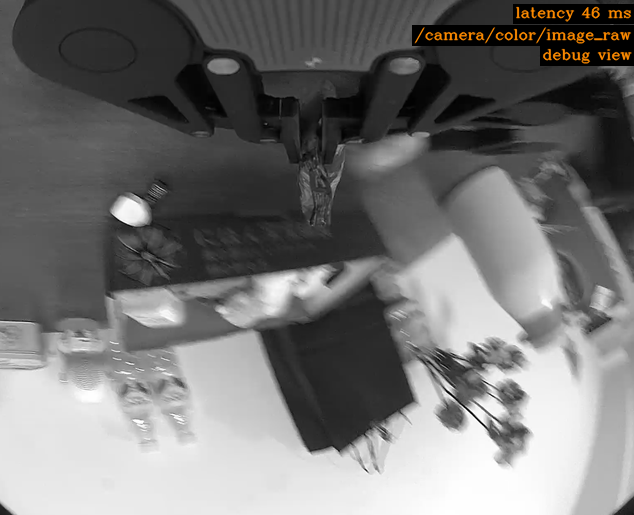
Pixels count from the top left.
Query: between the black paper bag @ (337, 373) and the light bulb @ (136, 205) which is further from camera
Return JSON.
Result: {"estimate": "black paper bag"}
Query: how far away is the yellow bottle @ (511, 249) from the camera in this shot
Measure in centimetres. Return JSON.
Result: {"estimate_cm": 40}
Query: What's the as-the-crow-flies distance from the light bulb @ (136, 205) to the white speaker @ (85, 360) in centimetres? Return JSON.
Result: {"estimate_cm": 32}
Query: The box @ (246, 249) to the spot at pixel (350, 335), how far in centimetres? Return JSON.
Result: {"estimate_cm": 37}
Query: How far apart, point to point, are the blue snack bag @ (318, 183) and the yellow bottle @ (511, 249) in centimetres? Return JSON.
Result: {"estimate_cm": 41}
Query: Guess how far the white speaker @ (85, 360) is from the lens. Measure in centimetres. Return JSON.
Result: {"estimate_cm": 35}
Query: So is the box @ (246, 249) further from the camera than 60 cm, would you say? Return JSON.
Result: {"estimate": false}
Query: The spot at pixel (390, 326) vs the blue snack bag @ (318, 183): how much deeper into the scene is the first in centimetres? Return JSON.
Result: {"estimate_cm": 53}
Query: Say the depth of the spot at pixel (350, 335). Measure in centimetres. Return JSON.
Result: {"estimate_cm": 58}
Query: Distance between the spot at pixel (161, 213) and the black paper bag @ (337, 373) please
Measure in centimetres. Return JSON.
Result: {"estimate_cm": 41}
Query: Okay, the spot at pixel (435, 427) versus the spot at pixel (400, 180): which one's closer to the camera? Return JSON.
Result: {"estimate": "spot at pixel (400, 180)"}
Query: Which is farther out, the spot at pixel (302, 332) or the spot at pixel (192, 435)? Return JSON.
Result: {"estimate": "spot at pixel (302, 332)"}
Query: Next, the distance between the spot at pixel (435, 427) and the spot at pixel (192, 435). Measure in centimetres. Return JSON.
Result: {"estimate_cm": 62}
